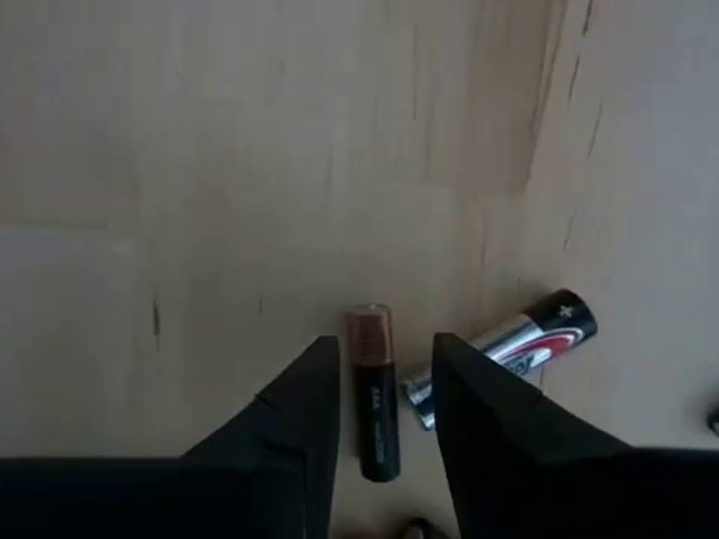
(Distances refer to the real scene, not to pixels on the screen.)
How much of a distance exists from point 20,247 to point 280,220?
0.058 m

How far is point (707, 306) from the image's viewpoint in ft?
0.472

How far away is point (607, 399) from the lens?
141mm

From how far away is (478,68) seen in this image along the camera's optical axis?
12.0 cm

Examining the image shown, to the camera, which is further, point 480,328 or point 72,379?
point 480,328

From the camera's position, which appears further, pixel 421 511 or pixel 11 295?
pixel 421 511

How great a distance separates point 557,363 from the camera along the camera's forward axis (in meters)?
0.136

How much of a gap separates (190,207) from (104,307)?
3.1cm

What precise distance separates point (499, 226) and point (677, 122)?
0.184 ft

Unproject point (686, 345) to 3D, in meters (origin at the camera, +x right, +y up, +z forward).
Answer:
(0.093, -0.022, 0.144)

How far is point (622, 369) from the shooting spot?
141mm

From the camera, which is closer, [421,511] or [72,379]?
[72,379]

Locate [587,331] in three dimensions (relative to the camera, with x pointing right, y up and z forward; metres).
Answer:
(0.056, -0.015, 0.123)

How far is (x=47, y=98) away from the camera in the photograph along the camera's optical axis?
10.0 cm

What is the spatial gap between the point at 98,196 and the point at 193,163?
2.3 cm

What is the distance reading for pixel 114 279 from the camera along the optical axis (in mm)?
109

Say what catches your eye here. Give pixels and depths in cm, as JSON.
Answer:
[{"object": "dark copper-tipped battery", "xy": [372, 393], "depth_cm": 12.0}]

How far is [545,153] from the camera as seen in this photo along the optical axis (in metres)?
0.127
